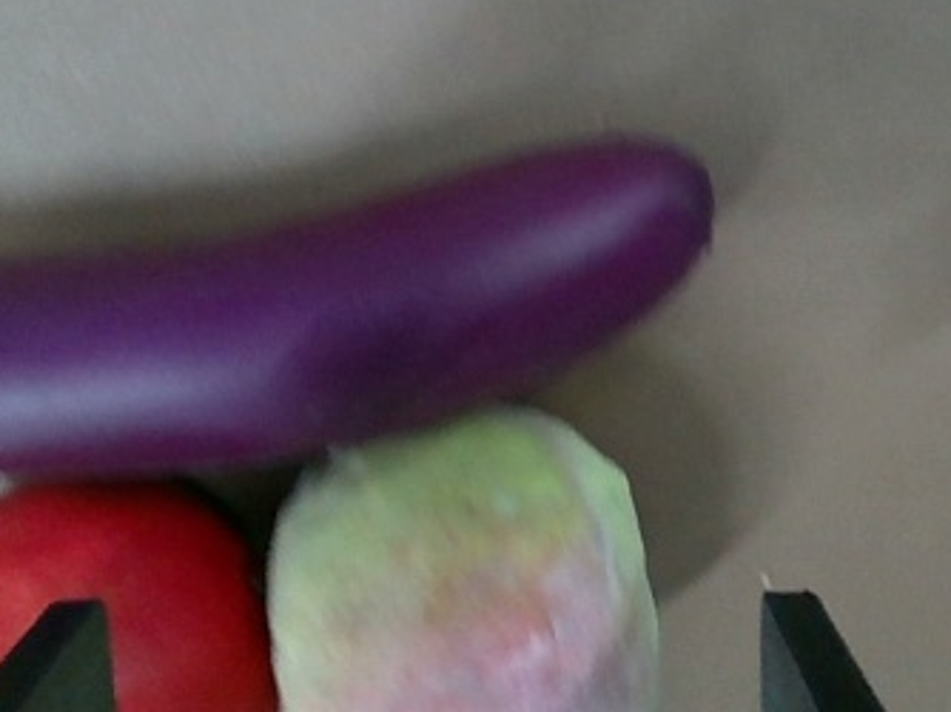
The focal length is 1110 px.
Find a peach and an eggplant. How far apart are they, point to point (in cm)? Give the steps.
Peach: pixel (459, 630), depth ≈ 16.8 cm
Eggplant: pixel (160, 337), depth ≈ 17.5 cm
Offset in the image plane ≈ 6.5 cm
Depth offset = 17.5 - 16.8 = 0.7 cm
Total distance = sqrt(offset in the image plane^2 + depth offset^2) = sqrt(6.5^2 + 0.7^2) = 6.5 cm
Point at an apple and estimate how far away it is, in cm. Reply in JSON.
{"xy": [177, 650], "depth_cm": 17.5}
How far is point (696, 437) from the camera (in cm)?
21.5
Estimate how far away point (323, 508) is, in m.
0.181
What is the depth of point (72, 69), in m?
0.196
